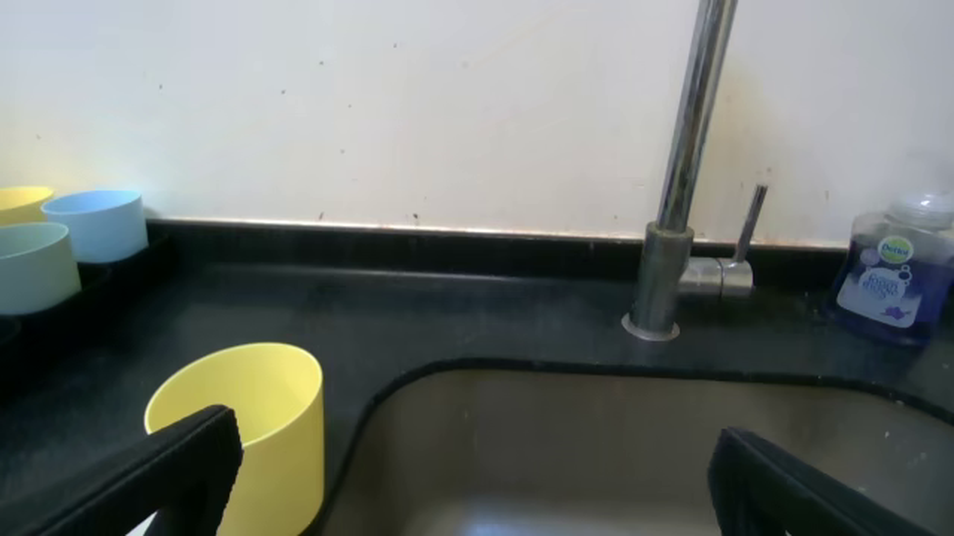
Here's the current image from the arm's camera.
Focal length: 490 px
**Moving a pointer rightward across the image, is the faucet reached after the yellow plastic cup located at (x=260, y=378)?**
yes

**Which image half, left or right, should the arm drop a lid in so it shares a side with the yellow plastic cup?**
left

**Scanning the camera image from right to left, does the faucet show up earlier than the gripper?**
yes

